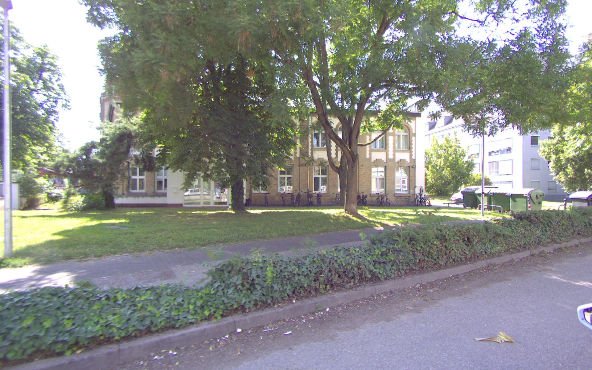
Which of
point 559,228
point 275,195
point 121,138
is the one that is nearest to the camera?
point 559,228

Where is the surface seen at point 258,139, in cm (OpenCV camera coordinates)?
(-167, -192, 1268)

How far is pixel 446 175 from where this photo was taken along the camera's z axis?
3993 centimetres

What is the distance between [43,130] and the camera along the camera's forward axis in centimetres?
2898

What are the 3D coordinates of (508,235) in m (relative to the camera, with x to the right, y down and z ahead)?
(4.54, 0.99, 6.54)

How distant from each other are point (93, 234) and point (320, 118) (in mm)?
7500

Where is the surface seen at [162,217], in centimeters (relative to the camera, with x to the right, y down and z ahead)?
(-579, 123, 1297)

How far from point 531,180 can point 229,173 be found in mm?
47388

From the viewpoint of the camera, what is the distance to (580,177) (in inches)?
1100

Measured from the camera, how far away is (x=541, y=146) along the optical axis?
99.7 feet

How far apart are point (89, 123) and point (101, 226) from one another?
11262mm

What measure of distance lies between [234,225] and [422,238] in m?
6.17

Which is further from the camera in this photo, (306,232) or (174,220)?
(174,220)

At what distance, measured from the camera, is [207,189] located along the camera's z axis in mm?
24448

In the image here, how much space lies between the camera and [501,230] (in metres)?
6.34

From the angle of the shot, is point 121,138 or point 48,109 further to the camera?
point 48,109

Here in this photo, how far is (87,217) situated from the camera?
1251cm

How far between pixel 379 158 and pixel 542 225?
18.5 metres

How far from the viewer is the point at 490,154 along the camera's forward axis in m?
48.0

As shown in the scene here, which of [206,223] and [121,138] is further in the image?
[121,138]

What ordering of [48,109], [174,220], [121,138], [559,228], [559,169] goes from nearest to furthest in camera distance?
[559,228] → [174,220] → [121,138] → [48,109] → [559,169]

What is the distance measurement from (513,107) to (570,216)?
4.69 meters

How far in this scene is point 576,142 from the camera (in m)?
17.1
